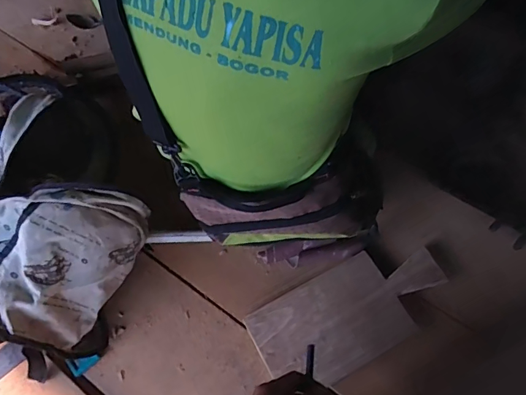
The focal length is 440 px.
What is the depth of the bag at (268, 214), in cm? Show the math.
Edge pixels: (200, 226), (378, 176)
Real size ≈ 24.5 cm
Size in pixels = √((378 − 200)² + (226 − 176)²) = 185 px
Depth = focal length × real size / size in pixels = 440 × 24.5 / 185 = 58.3 cm
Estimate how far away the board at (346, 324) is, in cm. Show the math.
Edge pixels: (265, 365), (442, 269)
Real size ≈ 30.2 cm
Size in pixels = √((442 − 265)² + (365 − 269)²) = 201 px
Depth = focal length × real size / size in pixels = 440 × 30.2 / 201 = 66.1 cm
